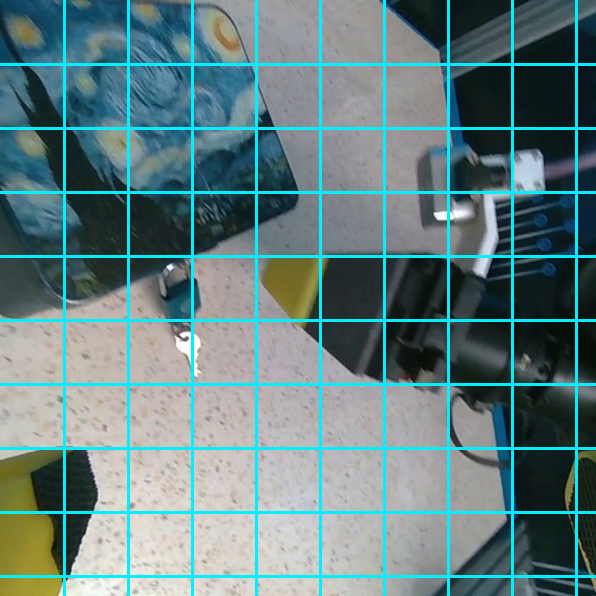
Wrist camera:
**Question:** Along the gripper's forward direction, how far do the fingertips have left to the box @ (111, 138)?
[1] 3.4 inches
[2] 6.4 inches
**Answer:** 2

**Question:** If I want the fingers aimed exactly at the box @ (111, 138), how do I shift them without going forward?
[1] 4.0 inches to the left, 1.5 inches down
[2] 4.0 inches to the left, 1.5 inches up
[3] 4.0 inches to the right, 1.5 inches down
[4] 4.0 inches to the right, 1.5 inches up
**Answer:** 2

